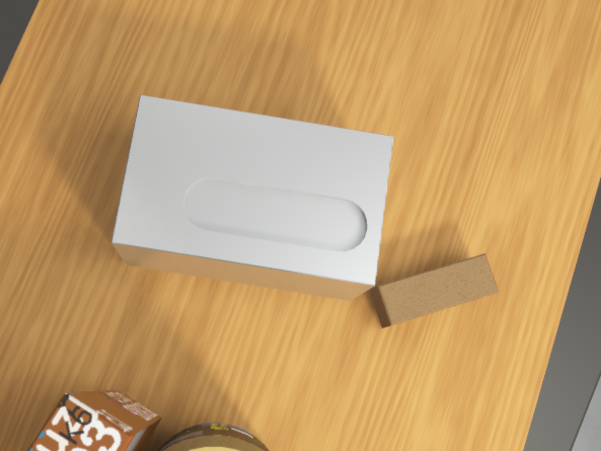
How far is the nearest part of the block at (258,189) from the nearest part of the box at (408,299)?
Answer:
1.0 centimeters
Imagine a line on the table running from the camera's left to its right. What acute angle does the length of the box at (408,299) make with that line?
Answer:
18 deg
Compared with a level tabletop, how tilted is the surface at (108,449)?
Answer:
0 deg
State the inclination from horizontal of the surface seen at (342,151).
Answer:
0 deg
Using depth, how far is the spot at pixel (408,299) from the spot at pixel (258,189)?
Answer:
10.1 centimeters
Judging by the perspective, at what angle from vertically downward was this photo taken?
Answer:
13 deg
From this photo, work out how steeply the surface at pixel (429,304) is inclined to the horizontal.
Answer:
0 deg
